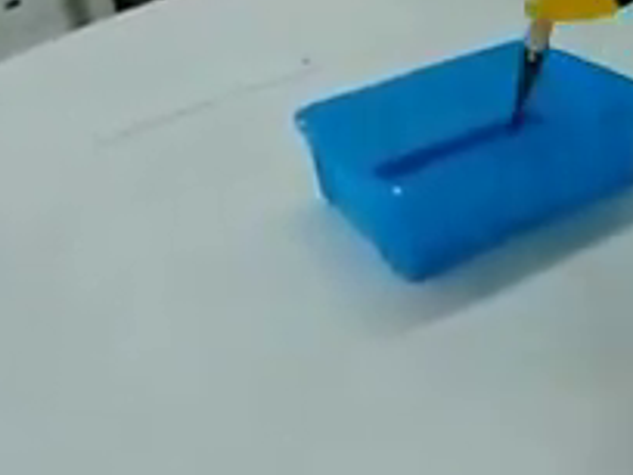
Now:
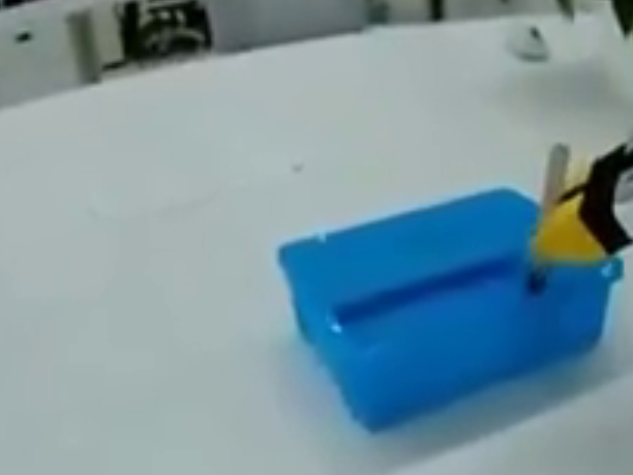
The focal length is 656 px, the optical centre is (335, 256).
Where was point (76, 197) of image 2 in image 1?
[81, 120]
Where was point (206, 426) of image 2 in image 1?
[236, 302]
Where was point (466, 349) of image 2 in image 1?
[504, 184]
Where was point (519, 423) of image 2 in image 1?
[569, 261]
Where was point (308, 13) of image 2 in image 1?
out of view
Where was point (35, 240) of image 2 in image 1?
[43, 164]
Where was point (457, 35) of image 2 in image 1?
out of view
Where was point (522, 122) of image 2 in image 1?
out of view
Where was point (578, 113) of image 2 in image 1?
out of view
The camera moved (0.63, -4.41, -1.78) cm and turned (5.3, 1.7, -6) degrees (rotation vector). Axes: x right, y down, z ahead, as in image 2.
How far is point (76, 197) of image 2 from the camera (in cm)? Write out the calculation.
Same point in image 1: (81, 120)
Lens distortion: too large to triangulate
Depth ≈ 62.0 cm
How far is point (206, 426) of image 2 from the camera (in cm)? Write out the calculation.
Same point in image 1: (236, 302)
Lens distortion: too large to triangulate
Depth ≈ 33.7 cm
